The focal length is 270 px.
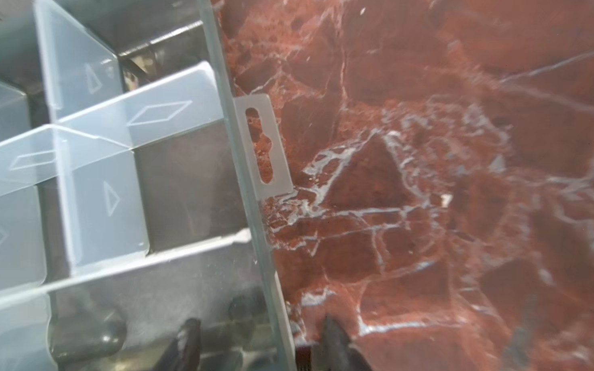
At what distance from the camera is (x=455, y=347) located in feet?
0.482

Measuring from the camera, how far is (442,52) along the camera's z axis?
0.519 ft

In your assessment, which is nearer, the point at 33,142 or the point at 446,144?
the point at 33,142

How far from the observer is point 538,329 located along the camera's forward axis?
0.147 metres

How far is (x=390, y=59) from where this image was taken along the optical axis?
6.26 inches

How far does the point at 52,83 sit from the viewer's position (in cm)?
10.3

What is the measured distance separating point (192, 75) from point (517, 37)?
16.7cm

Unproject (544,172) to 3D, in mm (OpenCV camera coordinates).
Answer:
(118, -6, 152)

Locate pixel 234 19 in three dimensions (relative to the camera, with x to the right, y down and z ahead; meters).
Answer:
(-0.040, -0.098, 0.164)

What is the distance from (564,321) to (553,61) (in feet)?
0.384

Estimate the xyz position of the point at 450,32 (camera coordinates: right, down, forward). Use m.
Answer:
(0.081, -0.078, 0.159)

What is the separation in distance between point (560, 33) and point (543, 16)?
0.036 ft

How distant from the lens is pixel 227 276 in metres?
0.150

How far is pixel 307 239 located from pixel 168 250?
0.266 ft

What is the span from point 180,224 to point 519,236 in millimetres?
175

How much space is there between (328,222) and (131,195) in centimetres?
11.4

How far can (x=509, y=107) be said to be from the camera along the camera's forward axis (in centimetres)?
15.5

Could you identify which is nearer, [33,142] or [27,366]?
[33,142]

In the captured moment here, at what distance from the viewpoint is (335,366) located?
0.259 ft

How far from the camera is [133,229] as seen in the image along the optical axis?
0.469 feet

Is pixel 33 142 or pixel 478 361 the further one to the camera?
pixel 478 361
